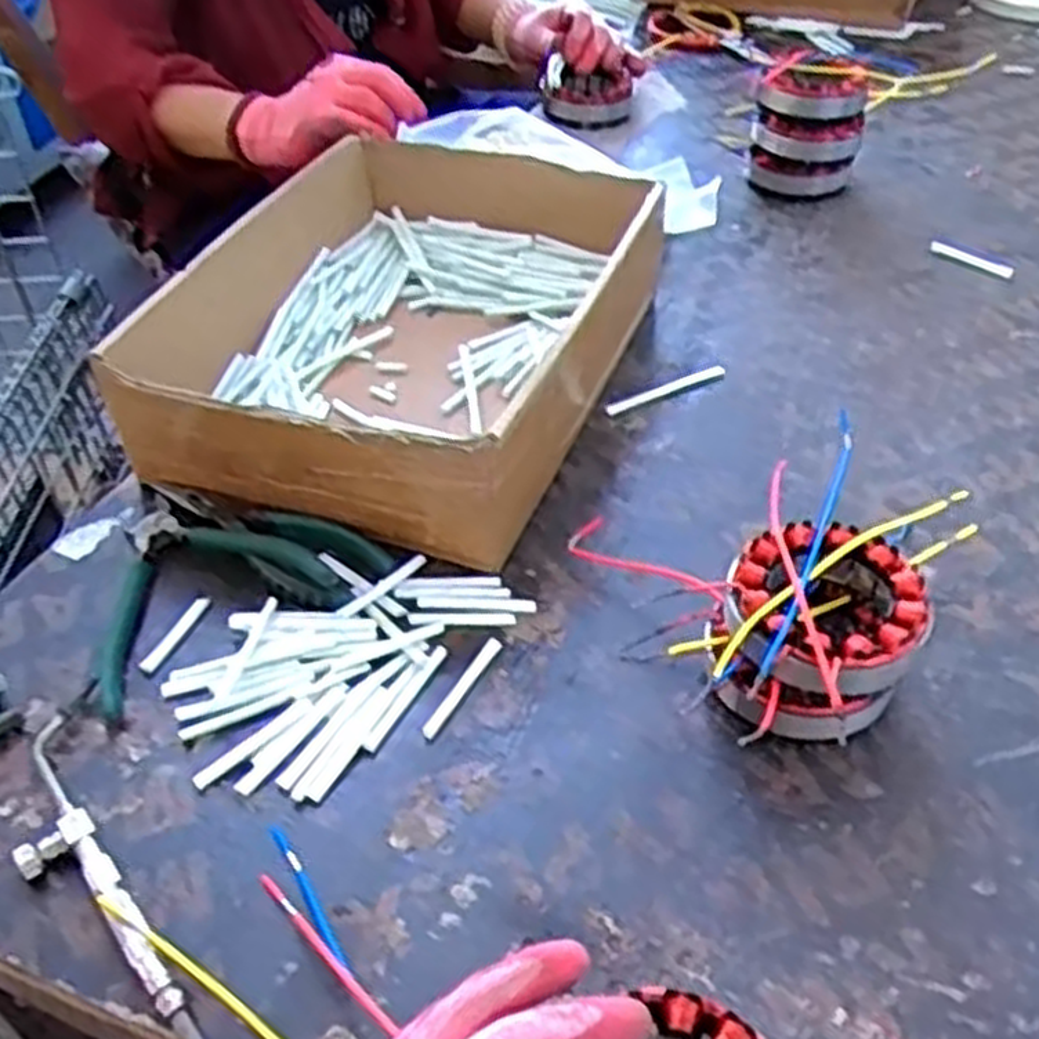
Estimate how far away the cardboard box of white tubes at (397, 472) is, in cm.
68.9
